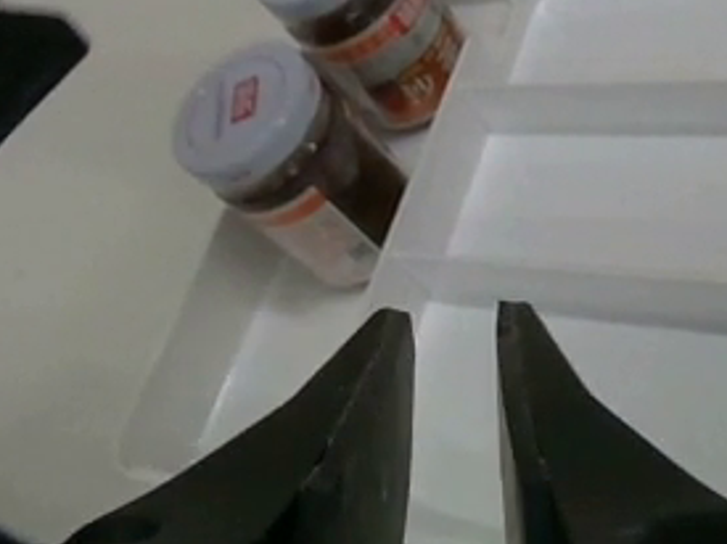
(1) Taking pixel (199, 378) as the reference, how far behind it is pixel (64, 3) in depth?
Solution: Approx. 28.7 centimeters.
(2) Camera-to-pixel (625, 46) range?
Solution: Approx. 42.9 centimeters.
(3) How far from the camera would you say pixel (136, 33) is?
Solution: Approx. 66.4 centimeters.
